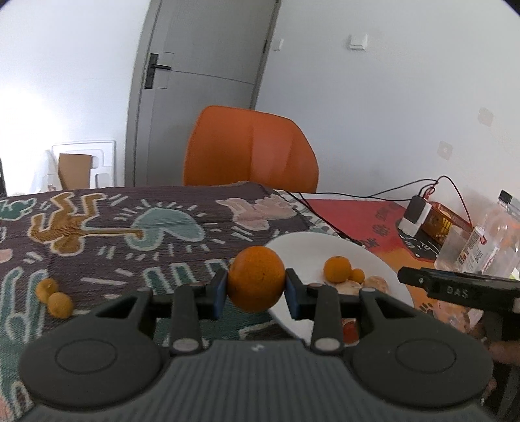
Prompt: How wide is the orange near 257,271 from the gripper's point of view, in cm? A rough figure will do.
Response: Approx. 3 centimeters

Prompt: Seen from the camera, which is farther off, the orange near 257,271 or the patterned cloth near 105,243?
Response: The patterned cloth

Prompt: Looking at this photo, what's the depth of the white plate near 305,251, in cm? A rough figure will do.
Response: Approx. 33 centimeters

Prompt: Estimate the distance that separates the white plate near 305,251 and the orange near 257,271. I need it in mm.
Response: Approx. 214 millimeters

